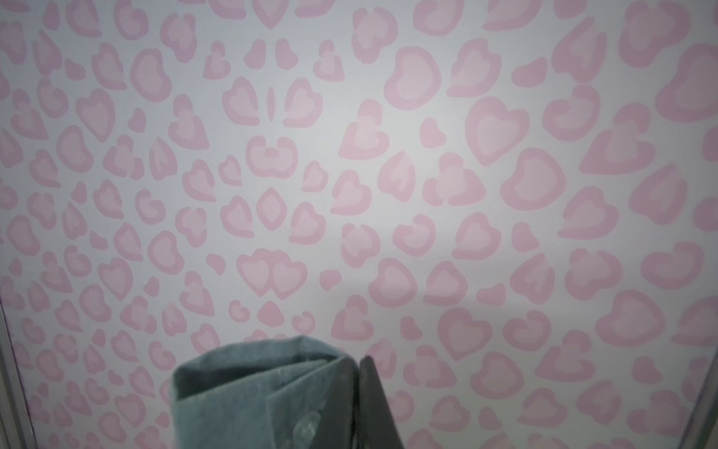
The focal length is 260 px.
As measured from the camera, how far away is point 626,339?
1.115ft

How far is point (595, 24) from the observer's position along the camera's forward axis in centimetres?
29.1

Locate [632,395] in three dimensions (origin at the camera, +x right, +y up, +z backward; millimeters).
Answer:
(364, -212, -350)

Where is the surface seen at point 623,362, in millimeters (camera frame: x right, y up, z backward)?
(346, -169, -345)

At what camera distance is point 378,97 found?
1.133 ft

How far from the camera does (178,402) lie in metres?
0.099

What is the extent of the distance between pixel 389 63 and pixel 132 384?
2.338ft

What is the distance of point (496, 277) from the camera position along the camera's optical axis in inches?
14.09

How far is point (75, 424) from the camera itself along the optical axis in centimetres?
55.0

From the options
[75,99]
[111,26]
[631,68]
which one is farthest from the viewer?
[75,99]

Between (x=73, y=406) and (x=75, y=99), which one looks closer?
(x=75, y=99)

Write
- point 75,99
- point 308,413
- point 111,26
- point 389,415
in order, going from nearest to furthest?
1. point 389,415
2. point 308,413
3. point 111,26
4. point 75,99

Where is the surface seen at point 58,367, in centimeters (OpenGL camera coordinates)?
(-62.6, -27.8, -52.6)

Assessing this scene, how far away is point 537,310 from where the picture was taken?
1.163 feet

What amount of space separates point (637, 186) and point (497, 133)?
168 mm

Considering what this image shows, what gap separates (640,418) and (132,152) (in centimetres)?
82.9

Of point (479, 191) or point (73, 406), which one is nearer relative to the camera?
point (479, 191)

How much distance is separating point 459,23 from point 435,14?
0.030m

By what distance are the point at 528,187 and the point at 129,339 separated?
71.6 centimetres

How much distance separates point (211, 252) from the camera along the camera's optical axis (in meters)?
0.426

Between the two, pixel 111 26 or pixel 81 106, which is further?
pixel 81 106

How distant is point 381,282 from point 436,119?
8.83 inches

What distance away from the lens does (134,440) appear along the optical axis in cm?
52.9
